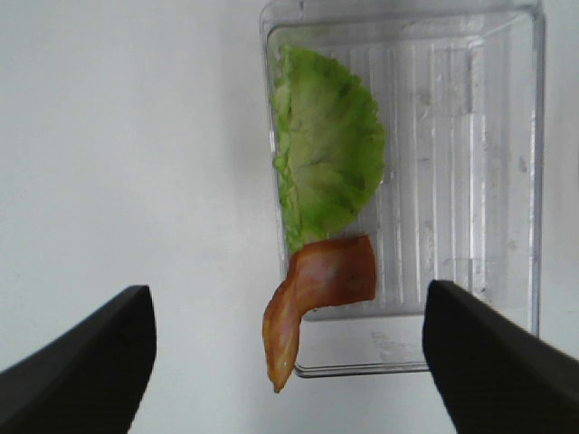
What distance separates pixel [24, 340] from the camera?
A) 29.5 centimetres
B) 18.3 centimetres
A
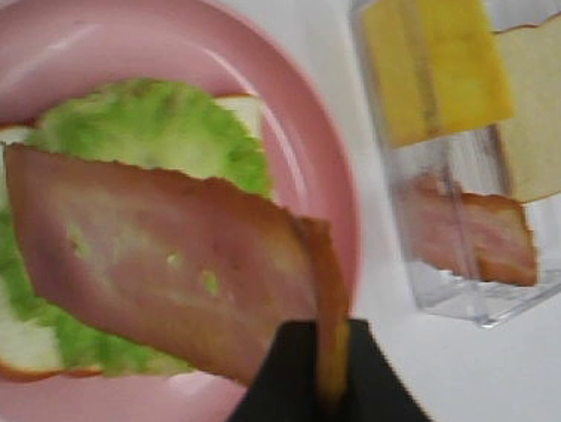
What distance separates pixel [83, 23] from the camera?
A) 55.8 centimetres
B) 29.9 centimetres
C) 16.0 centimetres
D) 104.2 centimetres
B
